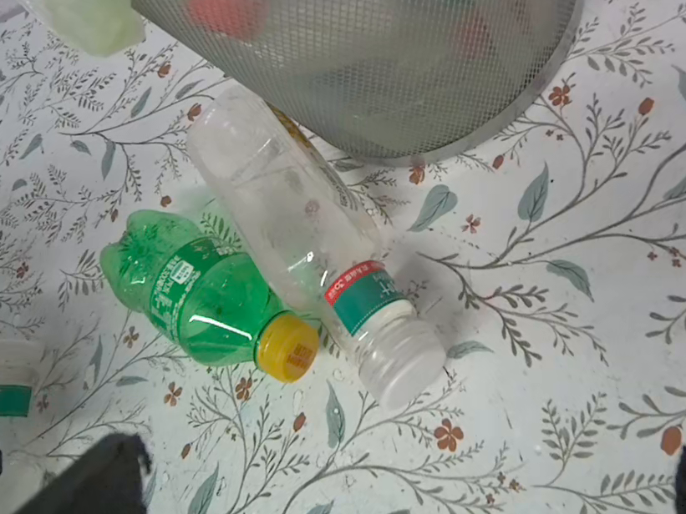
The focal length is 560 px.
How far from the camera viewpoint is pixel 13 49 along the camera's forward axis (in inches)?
27.52

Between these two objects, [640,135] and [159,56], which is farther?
[159,56]

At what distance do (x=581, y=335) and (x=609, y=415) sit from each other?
34mm

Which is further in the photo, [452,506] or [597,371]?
[452,506]

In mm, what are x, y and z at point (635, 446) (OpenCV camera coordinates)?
(128, 76, 246)

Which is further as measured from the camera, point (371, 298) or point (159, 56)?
point (159, 56)

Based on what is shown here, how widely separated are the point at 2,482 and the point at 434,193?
36.7 centimetres

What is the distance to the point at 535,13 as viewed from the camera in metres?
0.263

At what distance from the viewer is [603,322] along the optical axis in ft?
0.867

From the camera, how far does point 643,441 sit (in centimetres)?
24.5

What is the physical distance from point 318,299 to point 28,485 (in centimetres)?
27.9

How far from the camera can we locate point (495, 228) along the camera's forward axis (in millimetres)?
307

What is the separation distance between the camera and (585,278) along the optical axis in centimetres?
27.3

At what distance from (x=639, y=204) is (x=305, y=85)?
178 mm

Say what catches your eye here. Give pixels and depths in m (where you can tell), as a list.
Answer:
- yellow cap [288, 349]: 0.310 m
- clear bottle [296, 217]

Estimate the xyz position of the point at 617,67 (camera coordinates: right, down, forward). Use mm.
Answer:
(157, -100, 289)

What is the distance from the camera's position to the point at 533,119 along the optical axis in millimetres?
310

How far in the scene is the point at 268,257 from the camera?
309 mm
